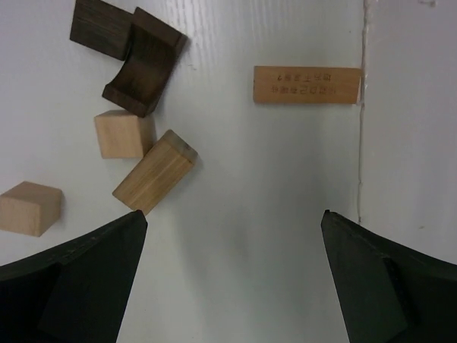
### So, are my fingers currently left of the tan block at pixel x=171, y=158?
No

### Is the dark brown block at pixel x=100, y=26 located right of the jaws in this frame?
No

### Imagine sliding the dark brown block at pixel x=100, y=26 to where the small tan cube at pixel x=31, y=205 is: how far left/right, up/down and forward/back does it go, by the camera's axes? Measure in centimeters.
6.7 cm left / 11.2 cm down / 3.3 cm forward

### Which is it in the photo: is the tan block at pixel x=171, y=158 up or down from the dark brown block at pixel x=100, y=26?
Down

